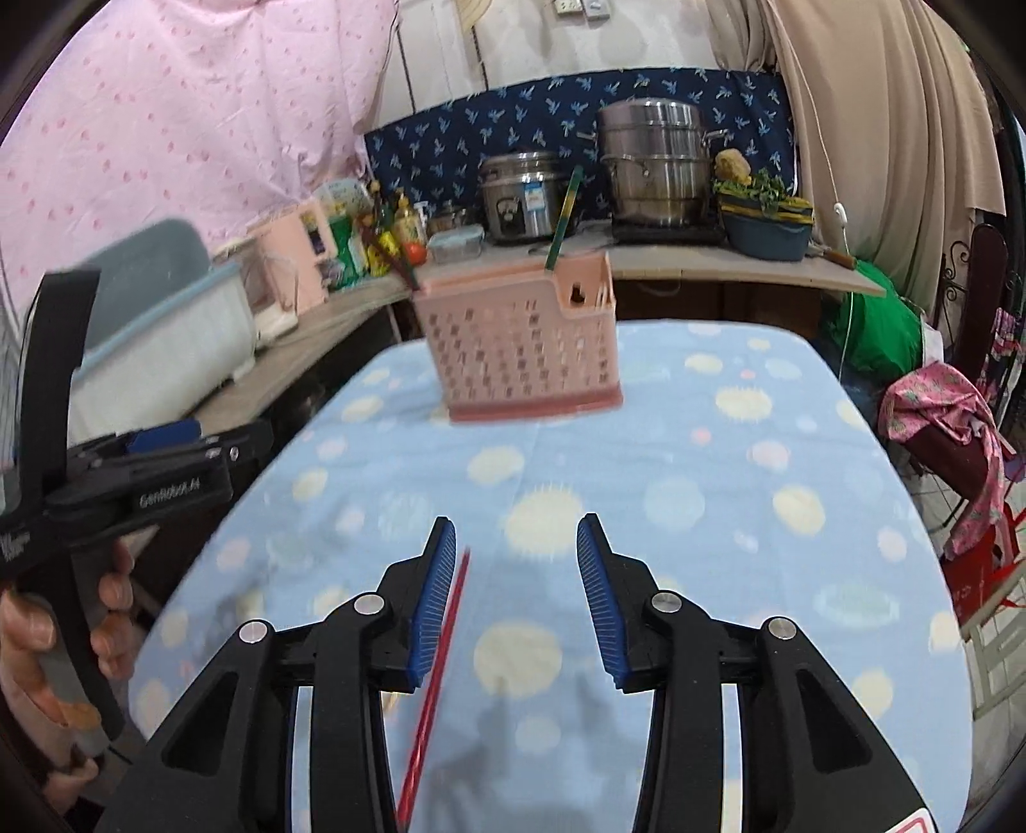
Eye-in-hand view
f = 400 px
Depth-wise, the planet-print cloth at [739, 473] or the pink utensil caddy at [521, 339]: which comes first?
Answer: planet-print cloth
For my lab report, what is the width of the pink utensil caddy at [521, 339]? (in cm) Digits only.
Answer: 18.0
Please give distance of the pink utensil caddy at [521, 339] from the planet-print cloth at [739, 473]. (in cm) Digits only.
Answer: 22.5
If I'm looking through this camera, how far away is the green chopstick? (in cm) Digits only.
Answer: 35.1
